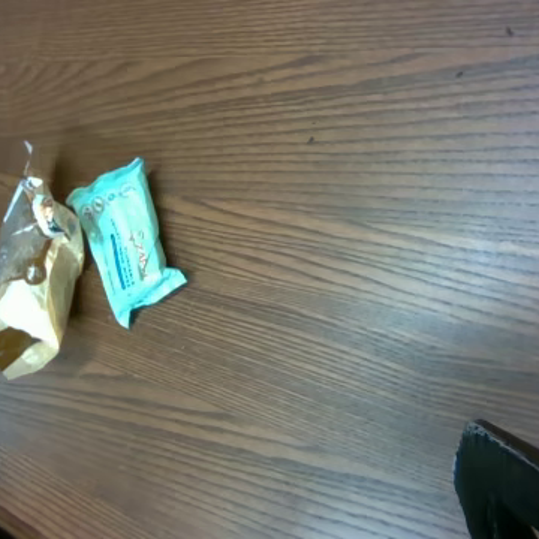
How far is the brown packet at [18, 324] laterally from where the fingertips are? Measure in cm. left 17.5 cm
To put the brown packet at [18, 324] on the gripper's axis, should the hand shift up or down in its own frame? down
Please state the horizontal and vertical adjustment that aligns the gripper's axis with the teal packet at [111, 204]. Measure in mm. left 93 mm; down 51 mm
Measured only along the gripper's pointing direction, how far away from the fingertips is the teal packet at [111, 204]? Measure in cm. 32.5 cm
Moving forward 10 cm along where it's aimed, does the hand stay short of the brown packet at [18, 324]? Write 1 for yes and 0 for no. 1
